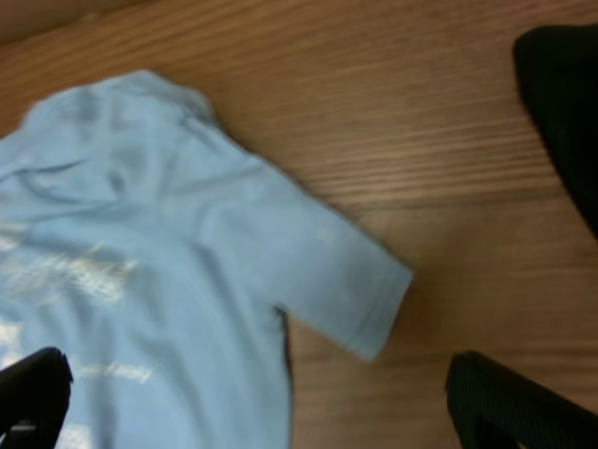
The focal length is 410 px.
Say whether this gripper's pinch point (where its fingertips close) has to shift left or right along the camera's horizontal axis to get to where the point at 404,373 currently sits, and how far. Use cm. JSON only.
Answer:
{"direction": "right", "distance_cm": 7.0}

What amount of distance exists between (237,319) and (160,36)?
0.21 metres

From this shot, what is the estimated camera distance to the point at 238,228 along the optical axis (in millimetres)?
236

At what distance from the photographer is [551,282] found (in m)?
0.23

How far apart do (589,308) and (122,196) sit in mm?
273

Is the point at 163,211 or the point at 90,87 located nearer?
the point at 163,211

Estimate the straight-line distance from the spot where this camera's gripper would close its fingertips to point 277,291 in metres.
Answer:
0.14

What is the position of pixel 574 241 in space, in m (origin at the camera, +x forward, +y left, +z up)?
(0.227, -0.144, -0.009)

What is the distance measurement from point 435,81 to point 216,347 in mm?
214

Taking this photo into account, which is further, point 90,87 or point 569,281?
point 90,87

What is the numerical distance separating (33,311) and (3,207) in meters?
0.08

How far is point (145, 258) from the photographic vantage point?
10.90 inches

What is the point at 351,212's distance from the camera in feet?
0.82

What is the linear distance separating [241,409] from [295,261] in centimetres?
11.1

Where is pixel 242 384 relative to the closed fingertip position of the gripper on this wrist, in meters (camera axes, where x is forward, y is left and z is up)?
(0.165, 0.027, -0.069)

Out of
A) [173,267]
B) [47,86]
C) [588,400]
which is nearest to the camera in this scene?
[588,400]

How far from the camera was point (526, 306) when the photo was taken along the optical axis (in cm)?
23.0

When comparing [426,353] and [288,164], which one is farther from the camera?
[288,164]

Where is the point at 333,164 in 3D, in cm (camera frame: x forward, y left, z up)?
(25.5, -2.1, 3.8)

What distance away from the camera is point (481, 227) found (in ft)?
0.78

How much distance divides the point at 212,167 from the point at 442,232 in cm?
13.9

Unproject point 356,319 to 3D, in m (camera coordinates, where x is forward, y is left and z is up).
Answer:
(0.230, -0.032, -0.053)

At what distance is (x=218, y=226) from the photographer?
0.24 meters

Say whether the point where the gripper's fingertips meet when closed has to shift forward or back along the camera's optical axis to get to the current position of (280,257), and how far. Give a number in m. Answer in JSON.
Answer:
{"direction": "forward", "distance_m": 0.134}

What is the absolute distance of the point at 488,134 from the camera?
0.24 meters

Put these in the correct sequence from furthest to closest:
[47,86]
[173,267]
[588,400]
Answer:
1. [47,86]
2. [173,267]
3. [588,400]

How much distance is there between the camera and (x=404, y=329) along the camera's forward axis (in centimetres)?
24.2
